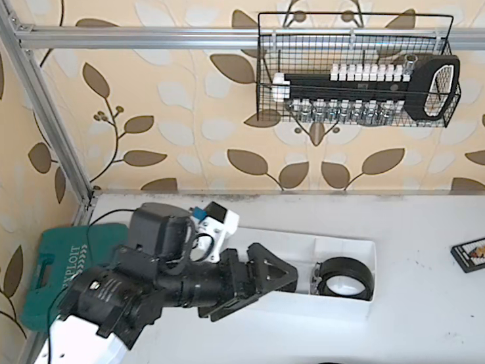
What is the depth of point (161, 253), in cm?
53.4
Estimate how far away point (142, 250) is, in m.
0.524
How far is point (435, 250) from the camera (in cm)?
112.0
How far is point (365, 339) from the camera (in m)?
0.974
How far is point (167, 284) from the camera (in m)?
0.557
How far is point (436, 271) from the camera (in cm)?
108.5
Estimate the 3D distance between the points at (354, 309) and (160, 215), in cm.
55.1
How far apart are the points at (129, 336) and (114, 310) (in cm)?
3.2
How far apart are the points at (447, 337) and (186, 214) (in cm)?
66.0
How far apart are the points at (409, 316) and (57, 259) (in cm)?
76.1
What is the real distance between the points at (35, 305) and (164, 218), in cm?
61.2
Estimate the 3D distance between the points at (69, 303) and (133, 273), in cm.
7.6
